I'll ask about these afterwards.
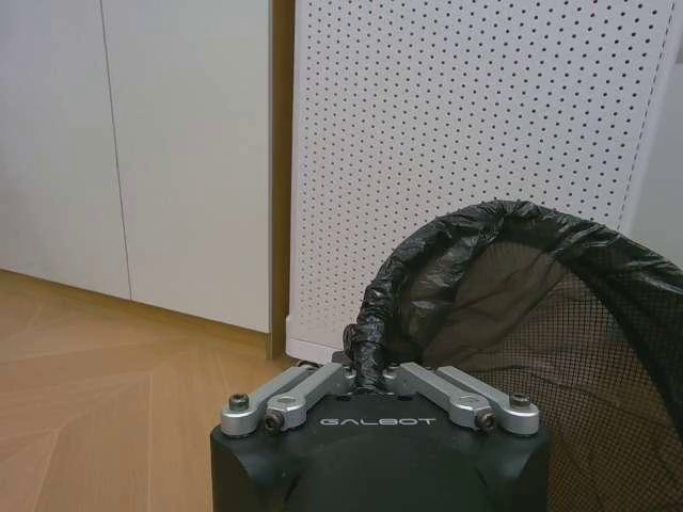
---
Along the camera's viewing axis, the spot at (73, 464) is 64cm out.
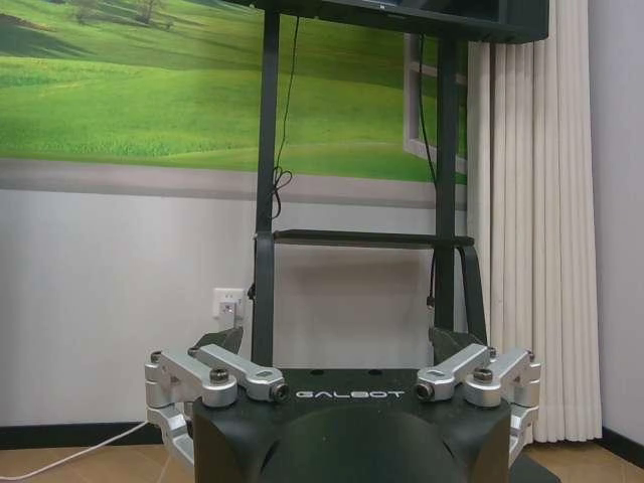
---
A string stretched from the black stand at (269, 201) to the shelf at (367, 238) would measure 28cm.
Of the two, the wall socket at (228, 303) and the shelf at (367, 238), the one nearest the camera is the shelf.
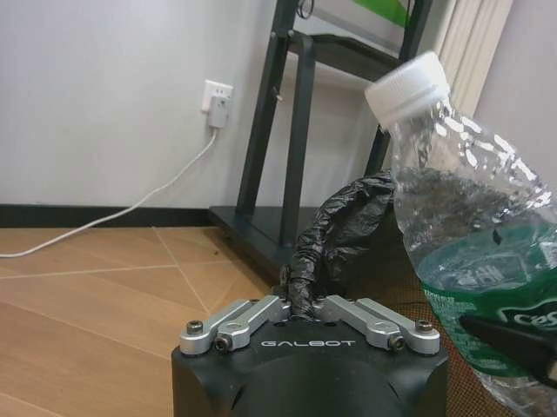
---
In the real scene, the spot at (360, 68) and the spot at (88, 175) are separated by 81cm, point to point.
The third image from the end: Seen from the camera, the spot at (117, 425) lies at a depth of 73cm.
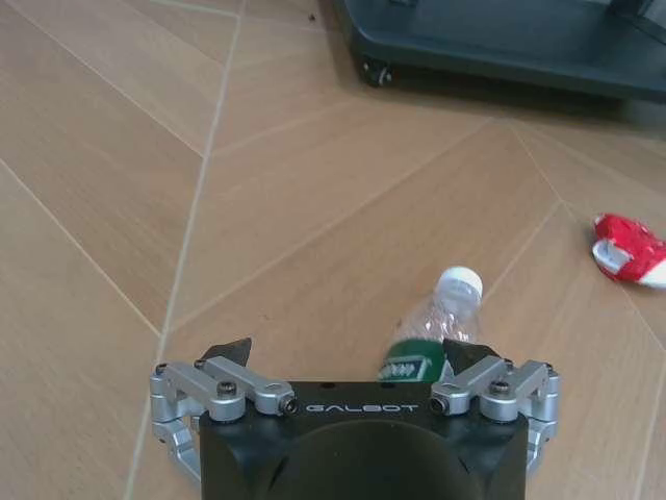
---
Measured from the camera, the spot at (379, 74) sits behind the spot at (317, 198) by 17cm.
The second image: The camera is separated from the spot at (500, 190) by 111cm.
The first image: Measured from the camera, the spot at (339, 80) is 69cm away.
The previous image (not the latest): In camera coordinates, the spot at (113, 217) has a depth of 90cm.
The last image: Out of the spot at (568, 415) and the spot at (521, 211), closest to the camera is the spot at (568, 415).
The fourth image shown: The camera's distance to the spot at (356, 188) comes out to 41cm.
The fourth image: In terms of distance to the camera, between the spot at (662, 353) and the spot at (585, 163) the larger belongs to the spot at (585, 163).
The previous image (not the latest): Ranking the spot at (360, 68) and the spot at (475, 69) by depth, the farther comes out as the spot at (475, 69).
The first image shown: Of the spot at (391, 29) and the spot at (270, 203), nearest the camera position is the spot at (391, 29).
